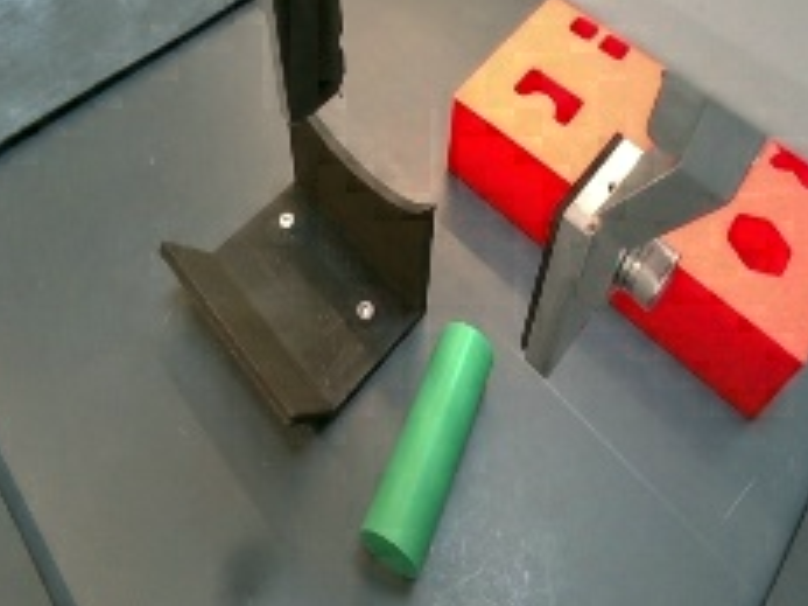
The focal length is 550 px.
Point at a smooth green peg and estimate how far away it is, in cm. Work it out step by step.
Position in the image: (428, 446)
Opposite edges: (397, 438), (459, 460)
Apparent span = √((459 - 397)² + (460 - 438)²) = 66 px
Real span ≈ 3.3 cm
Distance = focal length · real span / apparent span = 550 · 3.3 / 66 = 27.5 cm
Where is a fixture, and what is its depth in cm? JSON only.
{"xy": [306, 278], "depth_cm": 34.4}
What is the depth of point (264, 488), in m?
0.291
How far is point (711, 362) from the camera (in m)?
0.314
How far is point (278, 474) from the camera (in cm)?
29.5
